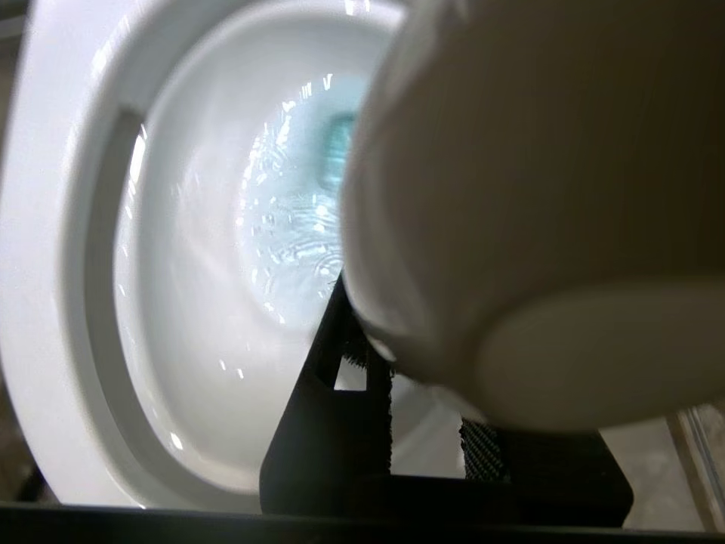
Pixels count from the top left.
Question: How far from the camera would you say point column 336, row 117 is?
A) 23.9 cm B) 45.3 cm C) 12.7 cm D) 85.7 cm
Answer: B

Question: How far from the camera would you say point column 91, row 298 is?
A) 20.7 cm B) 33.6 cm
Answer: B

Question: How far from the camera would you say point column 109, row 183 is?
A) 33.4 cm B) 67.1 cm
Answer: A

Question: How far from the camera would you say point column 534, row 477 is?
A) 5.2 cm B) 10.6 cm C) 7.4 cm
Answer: C

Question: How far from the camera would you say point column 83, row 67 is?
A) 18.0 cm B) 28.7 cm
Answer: B

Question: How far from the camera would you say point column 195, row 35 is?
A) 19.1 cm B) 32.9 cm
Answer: B

